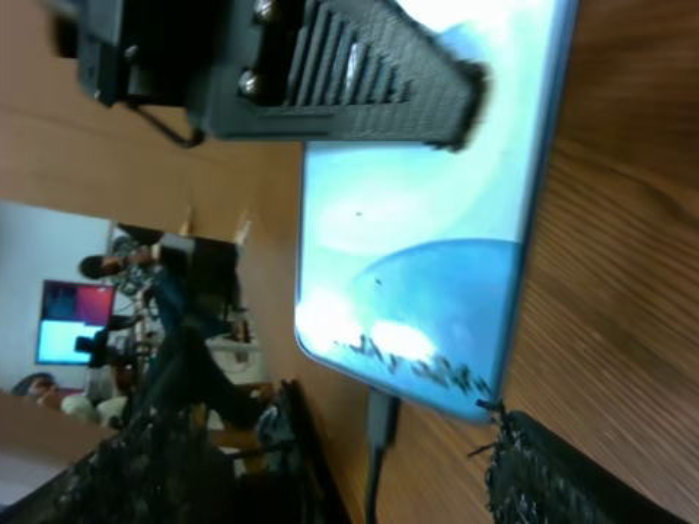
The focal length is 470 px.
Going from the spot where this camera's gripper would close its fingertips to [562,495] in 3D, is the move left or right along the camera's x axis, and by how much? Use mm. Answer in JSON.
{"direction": "right", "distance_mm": 32}

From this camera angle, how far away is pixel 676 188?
0.221 meters

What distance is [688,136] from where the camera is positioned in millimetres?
220

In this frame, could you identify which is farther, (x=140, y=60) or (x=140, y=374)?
(x=140, y=374)

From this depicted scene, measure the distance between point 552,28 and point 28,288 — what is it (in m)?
4.209

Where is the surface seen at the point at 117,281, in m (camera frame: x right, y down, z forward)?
(-1.703, 0.144, 3.442)

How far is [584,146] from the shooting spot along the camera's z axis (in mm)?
269

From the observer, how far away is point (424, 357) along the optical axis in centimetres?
14.5

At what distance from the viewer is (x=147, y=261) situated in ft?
11.575

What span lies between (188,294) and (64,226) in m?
1.129

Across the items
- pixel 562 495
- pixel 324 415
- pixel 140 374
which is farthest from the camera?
pixel 140 374

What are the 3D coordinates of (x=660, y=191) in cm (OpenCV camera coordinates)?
(15.1, -3.4, 22.8)

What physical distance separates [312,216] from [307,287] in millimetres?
26

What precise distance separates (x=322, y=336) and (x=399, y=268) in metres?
0.043

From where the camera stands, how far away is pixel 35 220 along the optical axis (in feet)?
11.415

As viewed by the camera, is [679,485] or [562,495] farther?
[679,485]

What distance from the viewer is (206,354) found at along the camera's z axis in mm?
1929

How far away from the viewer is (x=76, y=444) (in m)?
0.329

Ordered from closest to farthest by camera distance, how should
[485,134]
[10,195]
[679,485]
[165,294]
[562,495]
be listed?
[562,495] < [485,134] < [679,485] < [10,195] < [165,294]

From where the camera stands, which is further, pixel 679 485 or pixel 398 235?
pixel 679 485

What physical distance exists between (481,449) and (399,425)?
0.094 m

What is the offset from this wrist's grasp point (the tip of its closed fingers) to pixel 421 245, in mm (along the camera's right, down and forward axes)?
(22, -39, 44)

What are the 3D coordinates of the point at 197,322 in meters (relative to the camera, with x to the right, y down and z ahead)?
(-1.073, 0.426, 3.325)

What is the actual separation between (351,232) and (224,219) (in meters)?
0.786

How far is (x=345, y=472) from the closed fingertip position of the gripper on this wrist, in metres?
0.394

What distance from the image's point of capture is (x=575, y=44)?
0.935 feet

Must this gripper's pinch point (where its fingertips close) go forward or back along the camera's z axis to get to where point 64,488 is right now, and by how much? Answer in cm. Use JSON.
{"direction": "back", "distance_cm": 3.4}
